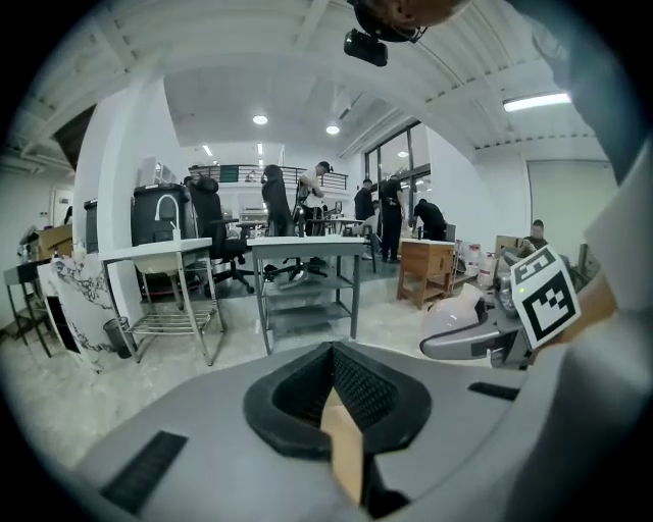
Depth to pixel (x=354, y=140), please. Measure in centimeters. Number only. 546
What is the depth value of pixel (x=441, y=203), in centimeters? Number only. 320
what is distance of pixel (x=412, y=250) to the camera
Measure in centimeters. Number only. 156
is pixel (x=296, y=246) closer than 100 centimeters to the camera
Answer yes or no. Yes
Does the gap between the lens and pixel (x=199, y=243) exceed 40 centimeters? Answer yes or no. Yes
